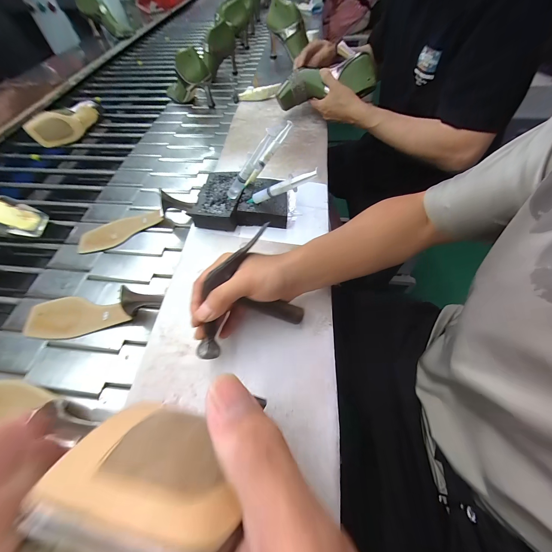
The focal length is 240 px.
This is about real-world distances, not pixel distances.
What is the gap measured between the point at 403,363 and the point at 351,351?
0.10 meters

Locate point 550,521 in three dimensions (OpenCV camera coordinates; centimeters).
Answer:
(19.8, 17.7, 17.7)

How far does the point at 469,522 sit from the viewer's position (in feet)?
0.89

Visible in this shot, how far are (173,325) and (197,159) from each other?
0.52 meters

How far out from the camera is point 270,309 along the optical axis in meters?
0.31

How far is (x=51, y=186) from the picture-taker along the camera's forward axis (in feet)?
2.09

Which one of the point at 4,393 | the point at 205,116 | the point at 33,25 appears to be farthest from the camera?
the point at 33,25

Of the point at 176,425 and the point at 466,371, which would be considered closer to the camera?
the point at 176,425

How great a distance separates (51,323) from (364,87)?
790mm

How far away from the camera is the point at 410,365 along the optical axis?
0.47 m

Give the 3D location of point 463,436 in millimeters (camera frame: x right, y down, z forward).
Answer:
(209, 179, 273)

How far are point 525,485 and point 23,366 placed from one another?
24.52 inches

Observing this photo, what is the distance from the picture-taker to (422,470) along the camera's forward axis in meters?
0.39

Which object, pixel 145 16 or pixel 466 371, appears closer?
pixel 466 371

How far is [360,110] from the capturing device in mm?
528

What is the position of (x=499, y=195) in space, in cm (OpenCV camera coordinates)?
(23.7, -8.5, 25.9)

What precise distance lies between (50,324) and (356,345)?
21.79 inches

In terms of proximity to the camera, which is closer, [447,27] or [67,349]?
[67,349]

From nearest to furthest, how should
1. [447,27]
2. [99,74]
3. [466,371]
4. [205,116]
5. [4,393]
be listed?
[466,371] < [4,393] < [447,27] < [205,116] < [99,74]

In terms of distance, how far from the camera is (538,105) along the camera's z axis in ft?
3.07

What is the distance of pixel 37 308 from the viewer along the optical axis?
424mm

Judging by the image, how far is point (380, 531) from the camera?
1.151 feet

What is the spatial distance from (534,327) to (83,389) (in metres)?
0.52
